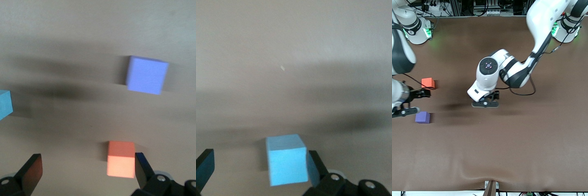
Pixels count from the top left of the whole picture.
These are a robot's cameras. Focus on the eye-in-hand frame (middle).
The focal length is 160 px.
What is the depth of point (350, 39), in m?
0.279
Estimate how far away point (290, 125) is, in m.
0.289
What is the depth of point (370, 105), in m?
0.297
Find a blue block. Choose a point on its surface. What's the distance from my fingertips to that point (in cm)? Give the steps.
Where the fingertips would meet: at (261, 159), depth ≈ 16.4 cm
Blue block: at (286, 160), depth ≈ 23.3 cm
Forward = object depth - fingertip depth = 23.3 - 16.4 = 6.9 cm
Right of the fingertips ≈ 3.3 cm
Down from the fingertips ≈ 2.8 cm
Straight-line distance = sqrt(forward^2 + right^2 + down^2) = sqrt(6.9^2 + 3.3^2 + 2.8^2) = 8.1 cm
